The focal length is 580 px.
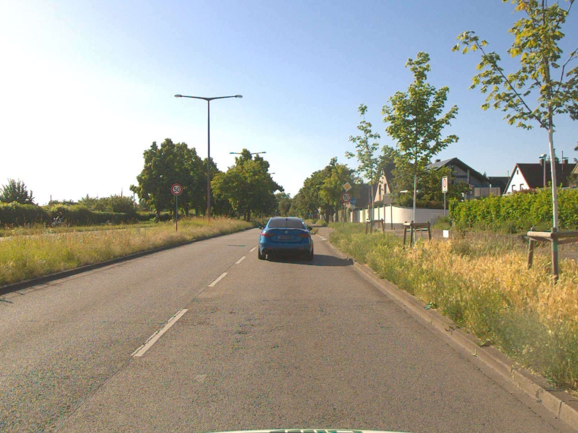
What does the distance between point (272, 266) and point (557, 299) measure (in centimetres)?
1142

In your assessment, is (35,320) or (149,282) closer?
(35,320)

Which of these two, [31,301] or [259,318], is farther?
[31,301]

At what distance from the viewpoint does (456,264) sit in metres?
10.8

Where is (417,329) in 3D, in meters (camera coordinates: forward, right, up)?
(8.06, 1.77, -1.49)

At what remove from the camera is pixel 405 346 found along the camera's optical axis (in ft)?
23.2

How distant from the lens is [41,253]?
14502 millimetres

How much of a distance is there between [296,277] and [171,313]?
227 inches

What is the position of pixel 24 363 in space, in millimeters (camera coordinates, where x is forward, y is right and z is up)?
(5961, -2706, -1432)

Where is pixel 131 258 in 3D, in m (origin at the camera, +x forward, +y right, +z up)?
(19.72, -5.33, -1.37)

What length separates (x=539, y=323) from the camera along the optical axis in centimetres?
591

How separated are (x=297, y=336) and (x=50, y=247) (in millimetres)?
11331

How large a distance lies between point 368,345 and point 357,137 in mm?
19099

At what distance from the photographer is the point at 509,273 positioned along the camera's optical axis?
8.26 m

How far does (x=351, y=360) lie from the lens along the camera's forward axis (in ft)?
20.6

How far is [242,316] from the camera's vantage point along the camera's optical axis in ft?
29.1

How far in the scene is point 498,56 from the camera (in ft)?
29.6

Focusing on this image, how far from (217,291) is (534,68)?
674 cm

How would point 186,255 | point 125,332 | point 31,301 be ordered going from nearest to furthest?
point 125,332 → point 31,301 → point 186,255

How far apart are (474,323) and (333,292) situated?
4602mm

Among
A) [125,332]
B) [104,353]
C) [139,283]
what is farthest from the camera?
[139,283]

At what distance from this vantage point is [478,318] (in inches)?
287

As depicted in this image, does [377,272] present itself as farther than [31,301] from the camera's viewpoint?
Yes
